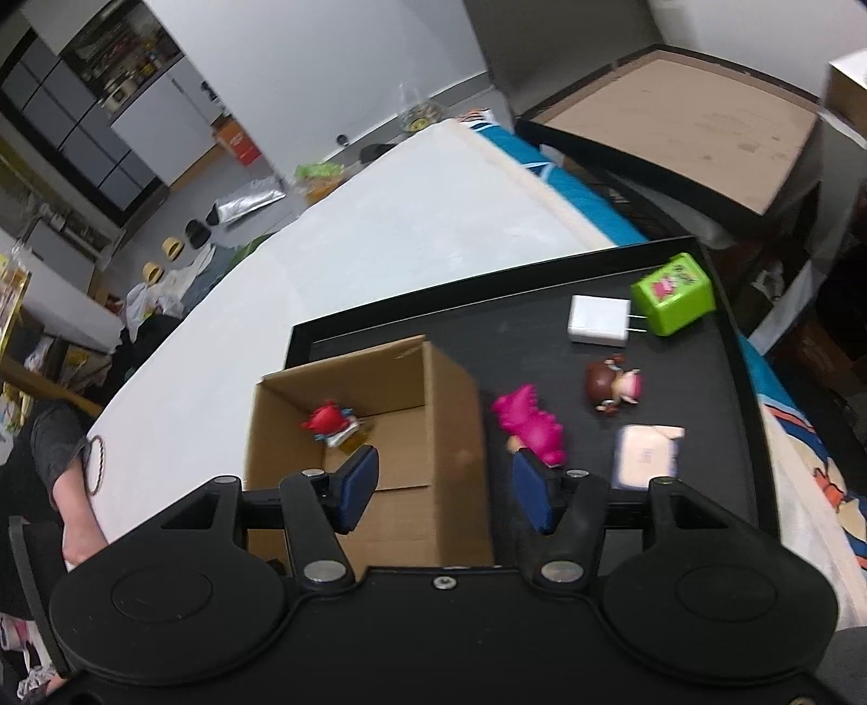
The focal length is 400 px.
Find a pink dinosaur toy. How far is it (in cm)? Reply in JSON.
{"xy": [534, 426], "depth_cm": 28.2}
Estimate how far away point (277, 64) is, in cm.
98.6
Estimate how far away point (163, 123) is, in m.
1.689
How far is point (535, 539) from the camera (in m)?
0.270
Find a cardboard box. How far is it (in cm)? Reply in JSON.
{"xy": [434, 434], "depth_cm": 22.8}
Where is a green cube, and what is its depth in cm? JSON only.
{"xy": [672, 296], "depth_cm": 26.3}
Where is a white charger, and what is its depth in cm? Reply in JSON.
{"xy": [596, 320], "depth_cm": 30.6}
